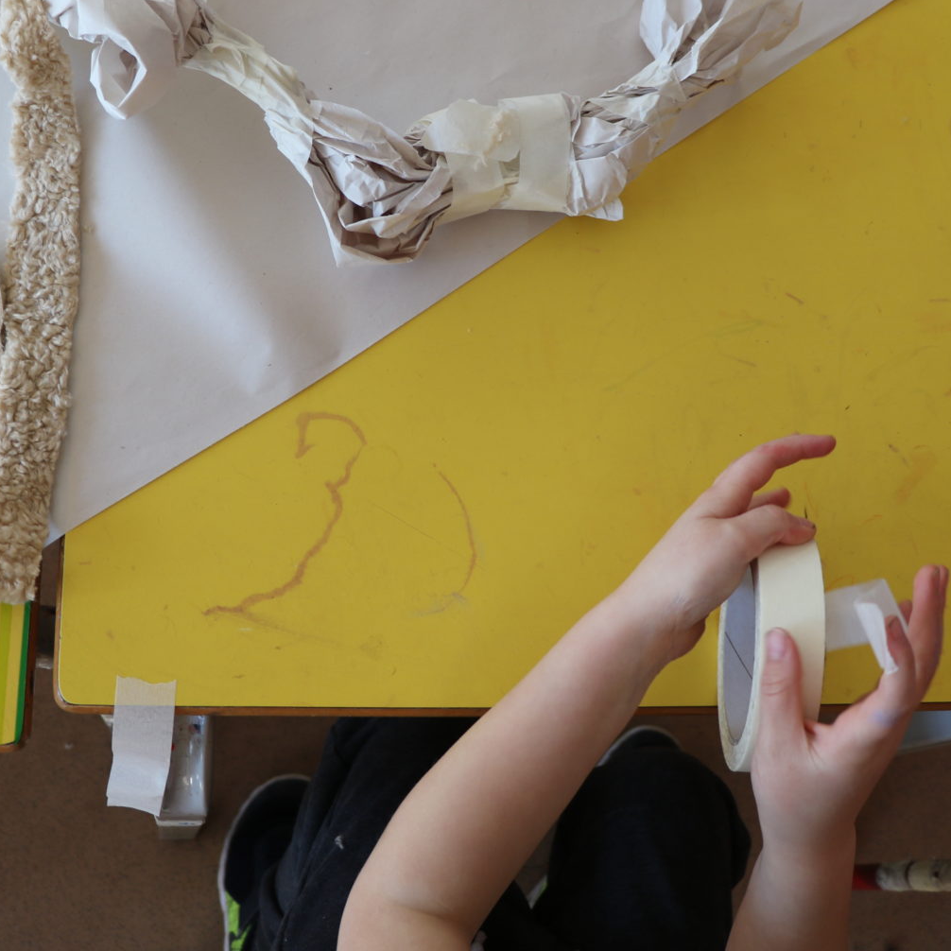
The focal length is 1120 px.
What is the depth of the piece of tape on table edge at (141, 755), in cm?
59.6
